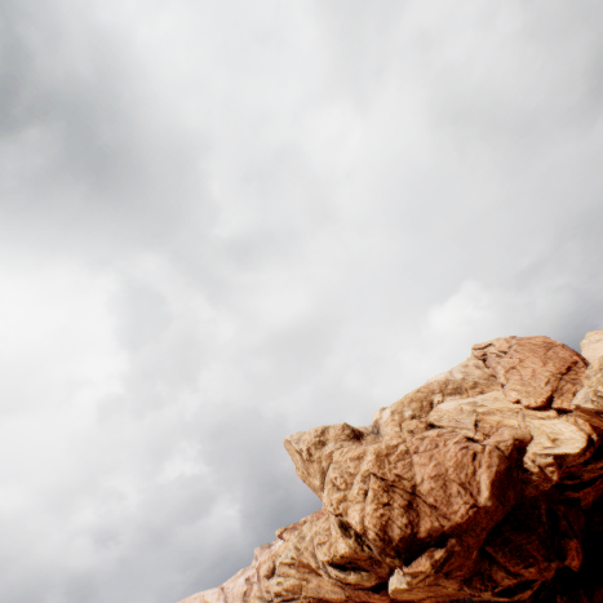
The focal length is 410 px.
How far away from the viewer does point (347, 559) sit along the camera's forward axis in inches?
2538

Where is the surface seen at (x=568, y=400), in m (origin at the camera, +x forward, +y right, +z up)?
(52.38, 34.01, -13.05)

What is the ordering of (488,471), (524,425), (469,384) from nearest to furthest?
(488,471) < (524,425) < (469,384)

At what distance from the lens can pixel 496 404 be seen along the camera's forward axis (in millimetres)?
56403

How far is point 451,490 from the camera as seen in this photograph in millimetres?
45705

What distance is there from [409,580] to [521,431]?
76.1 feet

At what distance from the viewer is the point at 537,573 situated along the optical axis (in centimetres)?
4900

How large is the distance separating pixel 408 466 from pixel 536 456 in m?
15.6

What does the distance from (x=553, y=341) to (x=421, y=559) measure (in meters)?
36.0

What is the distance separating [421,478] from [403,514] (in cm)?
467

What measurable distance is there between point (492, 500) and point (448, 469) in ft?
18.0

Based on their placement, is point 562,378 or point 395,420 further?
point 395,420

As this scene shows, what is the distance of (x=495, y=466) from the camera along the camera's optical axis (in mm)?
46262

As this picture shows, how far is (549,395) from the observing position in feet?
174

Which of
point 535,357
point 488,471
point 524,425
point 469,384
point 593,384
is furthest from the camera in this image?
point 469,384

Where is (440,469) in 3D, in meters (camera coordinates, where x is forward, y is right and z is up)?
(47.17, 16.47, -20.06)

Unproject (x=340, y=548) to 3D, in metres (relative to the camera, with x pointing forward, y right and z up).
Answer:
(64.65, 6.55, -41.27)

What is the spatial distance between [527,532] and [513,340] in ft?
89.4

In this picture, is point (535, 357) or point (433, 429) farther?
point (535, 357)

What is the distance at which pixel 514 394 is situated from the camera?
56319 millimetres

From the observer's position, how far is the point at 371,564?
63.4 metres

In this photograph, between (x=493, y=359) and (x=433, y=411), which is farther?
(x=493, y=359)

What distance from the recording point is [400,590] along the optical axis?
62587mm
